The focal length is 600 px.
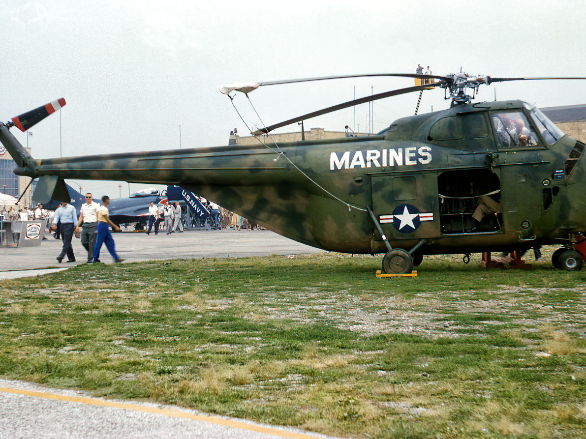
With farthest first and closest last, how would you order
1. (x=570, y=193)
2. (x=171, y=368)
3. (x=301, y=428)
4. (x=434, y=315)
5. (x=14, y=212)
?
1. (x=14, y=212)
2. (x=570, y=193)
3. (x=434, y=315)
4. (x=171, y=368)
5. (x=301, y=428)

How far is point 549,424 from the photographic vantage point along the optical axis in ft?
11.8

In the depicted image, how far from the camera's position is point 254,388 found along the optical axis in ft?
14.9

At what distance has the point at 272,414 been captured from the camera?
3.91m

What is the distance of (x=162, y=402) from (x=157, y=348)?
1796mm

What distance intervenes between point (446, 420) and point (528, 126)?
9846mm

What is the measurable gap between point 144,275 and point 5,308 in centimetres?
470

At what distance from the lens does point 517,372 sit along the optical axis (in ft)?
15.6

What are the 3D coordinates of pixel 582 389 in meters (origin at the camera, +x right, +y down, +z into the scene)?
(2.04, 1.20, 4.27)

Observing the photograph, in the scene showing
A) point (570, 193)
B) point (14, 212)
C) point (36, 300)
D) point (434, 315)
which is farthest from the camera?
point (14, 212)

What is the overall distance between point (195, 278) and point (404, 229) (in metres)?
4.46

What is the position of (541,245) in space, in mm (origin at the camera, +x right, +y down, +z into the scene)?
(5115, 525, 12379)

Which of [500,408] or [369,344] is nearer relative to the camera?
[500,408]

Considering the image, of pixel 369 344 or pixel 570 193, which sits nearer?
pixel 369 344

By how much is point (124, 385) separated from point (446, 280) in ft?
25.7

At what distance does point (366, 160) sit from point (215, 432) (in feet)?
31.6

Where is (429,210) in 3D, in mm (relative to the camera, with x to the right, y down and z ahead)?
(2805, -183, 12406)

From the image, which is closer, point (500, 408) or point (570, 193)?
point (500, 408)

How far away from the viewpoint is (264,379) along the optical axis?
478 cm

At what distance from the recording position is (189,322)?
7425 millimetres

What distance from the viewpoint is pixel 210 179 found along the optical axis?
13.4 meters

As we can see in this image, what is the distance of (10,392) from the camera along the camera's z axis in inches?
180

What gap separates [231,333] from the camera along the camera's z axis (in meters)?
6.69
